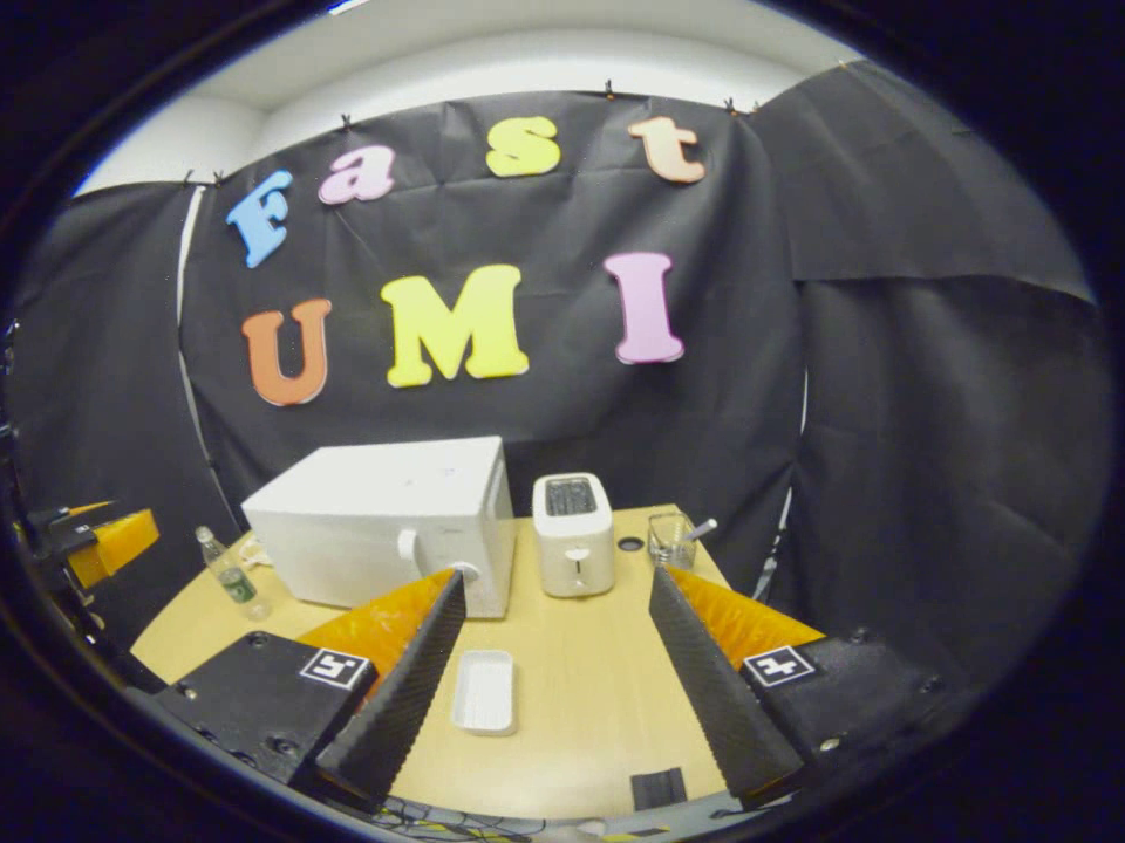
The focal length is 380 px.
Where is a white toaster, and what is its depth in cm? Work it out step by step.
Position in the image: (572, 533)
Opposite edges: (538, 536), (612, 534)
Size in the image = √((612 − 538)² + (536 − 534)²) = 74 px
True size ≈ 11.0 cm
Distance = focal length × true size ÷ size in the image = 380 × 11.0 ÷ 74 = 56.5 cm
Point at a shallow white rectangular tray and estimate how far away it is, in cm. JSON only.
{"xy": [484, 691], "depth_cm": 36.5}
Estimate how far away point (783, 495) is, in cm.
96.2
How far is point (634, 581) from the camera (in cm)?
59.2
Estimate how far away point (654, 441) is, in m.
0.910
